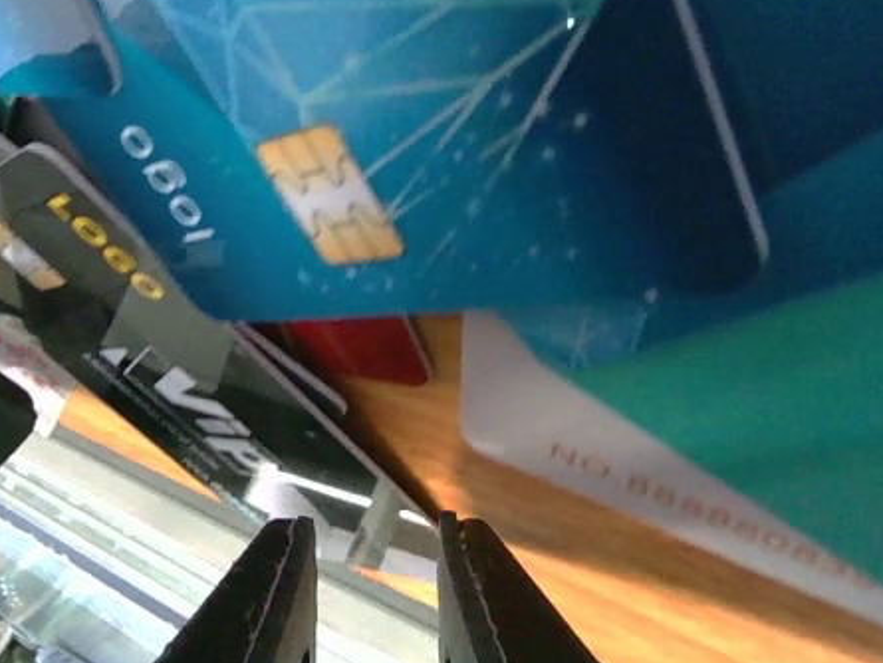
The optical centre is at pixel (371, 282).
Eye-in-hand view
Q: Starting at the gripper's fingertips, how far do you go along each camera axis (x right, y down, z forward) to get to the gold chip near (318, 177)? Answer in centimeters as x, y, z.
A: -0.4, -4.1, -3.9
Q: With the camera at the origin and axes x right, y down, z forward, what are the coordinates of the blue card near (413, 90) in centimeters?
A: 0.3, -1.2, 4.7
